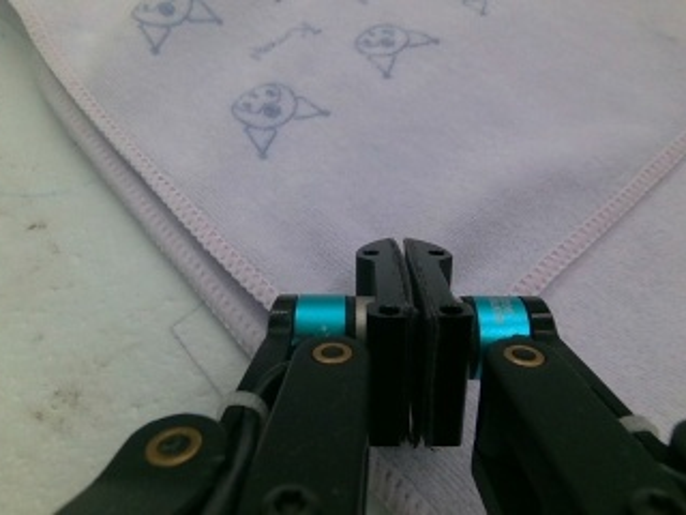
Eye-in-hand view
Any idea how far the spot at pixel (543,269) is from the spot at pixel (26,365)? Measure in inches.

5.1 in

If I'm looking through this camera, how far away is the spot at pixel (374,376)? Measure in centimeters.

8.0 cm

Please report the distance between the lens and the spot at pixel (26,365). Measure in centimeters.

11.4 cm

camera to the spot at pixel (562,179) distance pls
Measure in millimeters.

137 mm

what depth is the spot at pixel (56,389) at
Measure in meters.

0.111 m

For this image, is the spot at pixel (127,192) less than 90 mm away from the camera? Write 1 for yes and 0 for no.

0

